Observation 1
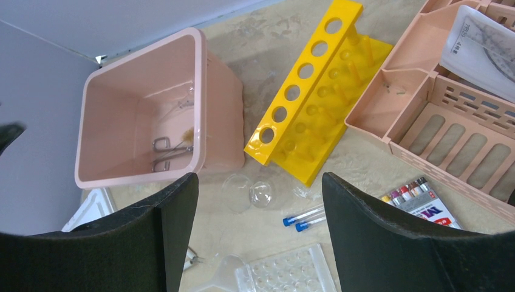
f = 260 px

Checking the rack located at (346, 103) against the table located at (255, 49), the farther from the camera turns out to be the table.
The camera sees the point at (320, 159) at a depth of 38 centimeters.
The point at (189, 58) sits 43 centimeters from the camera.
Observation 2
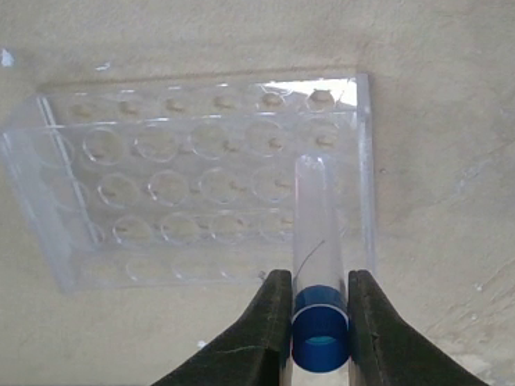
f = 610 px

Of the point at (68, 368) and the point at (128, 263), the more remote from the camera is the point at (68, 368).
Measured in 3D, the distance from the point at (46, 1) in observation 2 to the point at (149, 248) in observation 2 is 11 centimeters.
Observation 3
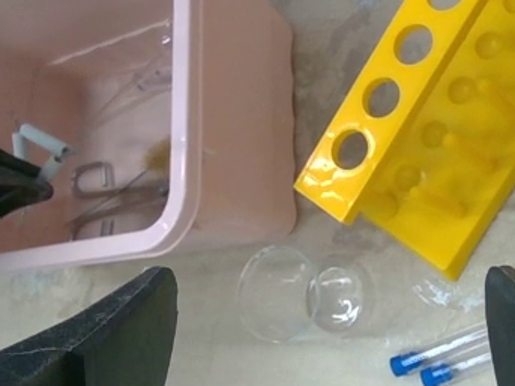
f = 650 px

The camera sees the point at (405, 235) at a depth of 40 centimeters.
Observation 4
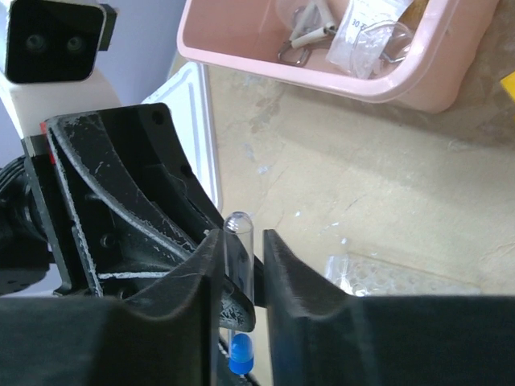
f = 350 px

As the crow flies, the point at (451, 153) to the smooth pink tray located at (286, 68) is 18 centimeters.
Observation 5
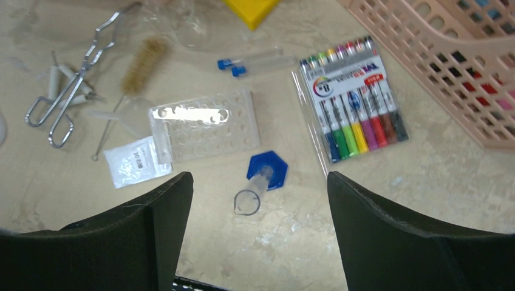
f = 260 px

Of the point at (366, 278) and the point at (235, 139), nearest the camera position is the point at (366, 278).
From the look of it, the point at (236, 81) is 36 centimeters from the camera.
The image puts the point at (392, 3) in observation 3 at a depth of 45 centimeters.
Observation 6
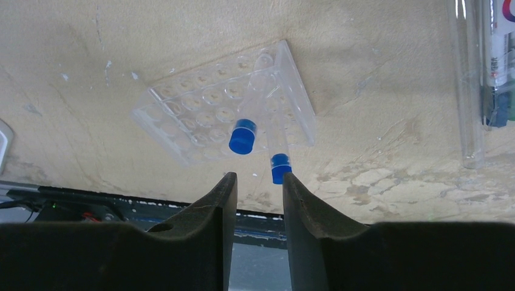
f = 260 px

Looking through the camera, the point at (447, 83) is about 19 centimeters away.
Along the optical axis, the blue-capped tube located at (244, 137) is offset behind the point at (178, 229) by 6 centimeters.
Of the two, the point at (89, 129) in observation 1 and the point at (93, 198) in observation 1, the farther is the point at (93, 198) in observation 1.
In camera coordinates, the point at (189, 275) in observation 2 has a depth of 29 centimeters.
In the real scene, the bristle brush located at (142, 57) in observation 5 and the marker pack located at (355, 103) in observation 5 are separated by 29 centimeters, point to point.
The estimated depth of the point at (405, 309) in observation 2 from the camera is 29 centimeters.
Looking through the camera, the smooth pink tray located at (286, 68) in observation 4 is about 28 centimeters away.
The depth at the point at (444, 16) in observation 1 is 30 centimeters.
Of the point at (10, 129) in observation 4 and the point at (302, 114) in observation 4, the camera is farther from the point at (10, 129) in observation 4.
